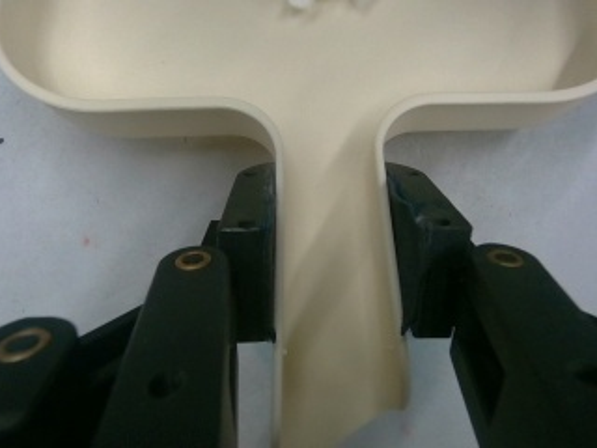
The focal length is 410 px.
Can you measure pixel (497, 372) to the pan seen at (312, 64)?
9.4 centimetres
What's the camera-distance offset of the pan seen at (312, 64) beyond pixel (497, 372)?
5.3 centimetres
Estimate the true distance between pixel (416, 215) and pixel (193, 294).
4.5 centimetres
is pixel (86, 406) more distant from the lens than pixel (390, 383)
nope
Does pixel (416, 215) lie farther from the camera than pixel (101, 254)?
nope
So is pixel (433, 135) further from the camera than 8.8 centimetres, would you say?
yep
what depth is pixel (193, 294) at
6.6 centimetres
